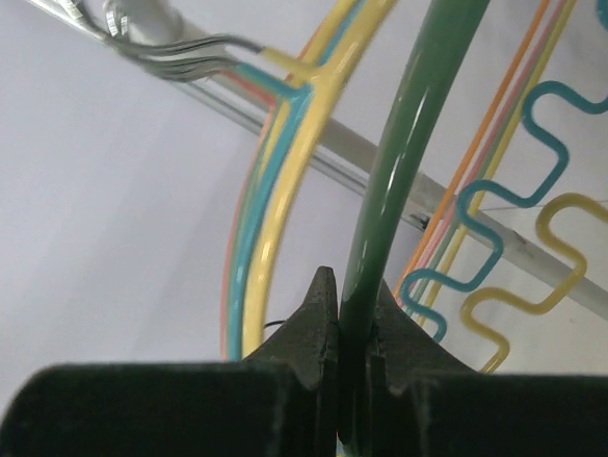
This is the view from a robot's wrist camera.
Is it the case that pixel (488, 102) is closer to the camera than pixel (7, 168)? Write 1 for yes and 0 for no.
1

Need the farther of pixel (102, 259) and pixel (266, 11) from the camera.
pixel (102, 259)

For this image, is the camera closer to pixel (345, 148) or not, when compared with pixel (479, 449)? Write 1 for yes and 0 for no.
0

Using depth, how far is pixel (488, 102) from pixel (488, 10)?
5.8 inches

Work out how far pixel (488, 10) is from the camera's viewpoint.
15.6 inches

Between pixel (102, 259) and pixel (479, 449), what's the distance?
36.5 inches

